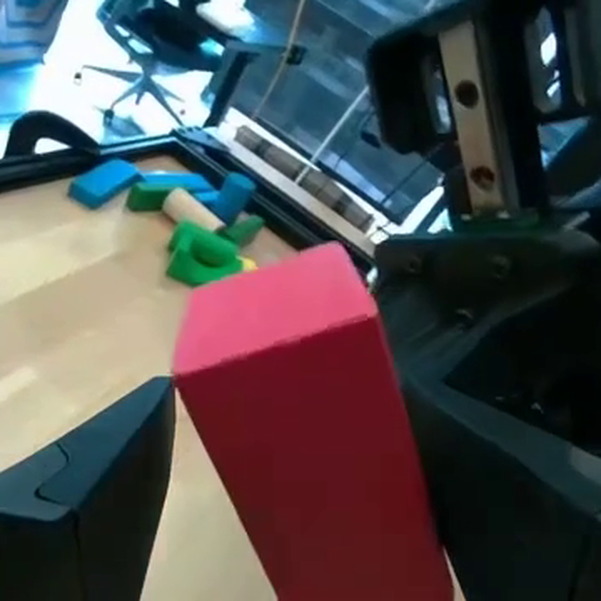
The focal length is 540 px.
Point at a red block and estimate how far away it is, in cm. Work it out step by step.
Pixel: (303, 416)
Opposite edges: (218, 474), (408, 415)
Apparent span = sqrt((408 - 218)^2 + (474 - 415)^2) = 199 px
Actual span: about 3.0 cm
Distance = focal length * actual span / apparent span = 540 * 3.0 / 199 = 8.1 cm
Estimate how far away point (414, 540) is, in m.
0.087
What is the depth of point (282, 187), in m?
0.695
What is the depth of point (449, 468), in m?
0.085
